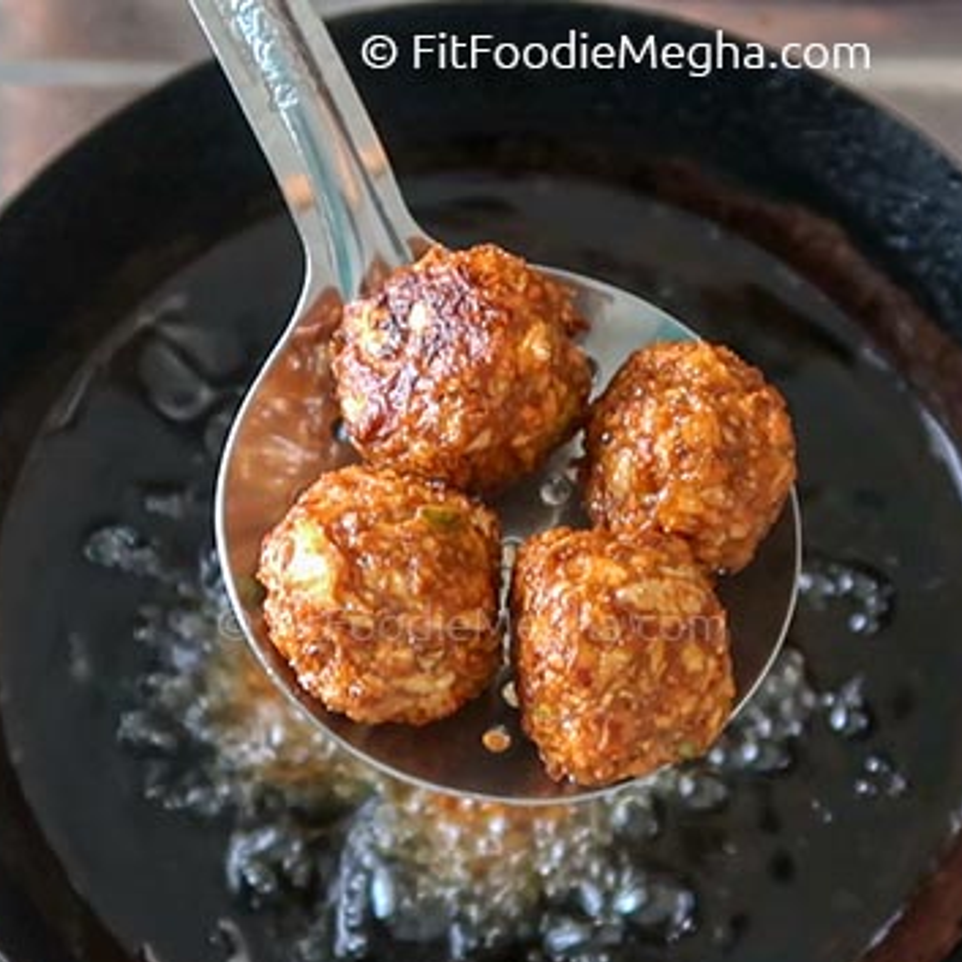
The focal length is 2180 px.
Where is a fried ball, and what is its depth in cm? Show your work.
Position in the image: (385, 595)
Edge pixels: (328, 472), (442, 715)
Span in the image = √((442 - 328)² + (715 - 472)²) = 268 px
Real span ≈ 4.1 cm
Distance from the camera = focal length × real span / span in the image = 2180 × 4.1 / 268 = 33.4 cm
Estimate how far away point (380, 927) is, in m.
0.36
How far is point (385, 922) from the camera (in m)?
0.37
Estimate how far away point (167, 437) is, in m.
0.39
